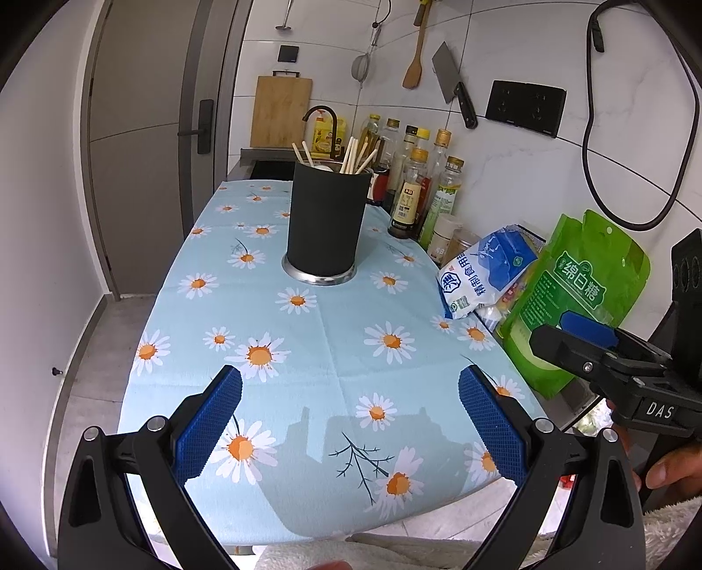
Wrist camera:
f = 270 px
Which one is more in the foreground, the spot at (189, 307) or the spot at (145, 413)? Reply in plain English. Going with the spot at (145, 413).
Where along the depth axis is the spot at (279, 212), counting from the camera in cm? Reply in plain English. The camera is 58.8 cm from the spot at (279, 212).
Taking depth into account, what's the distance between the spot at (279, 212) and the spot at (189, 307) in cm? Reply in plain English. Straight line: 35.3 cm.
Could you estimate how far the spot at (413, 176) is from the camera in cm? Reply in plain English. 51.3 cm from the camera.
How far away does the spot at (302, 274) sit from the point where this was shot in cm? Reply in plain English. Roughly 39.3 cm from the viewpoint.
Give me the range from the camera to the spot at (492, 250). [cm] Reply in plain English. It's roughly 38.2 cm from the lens.
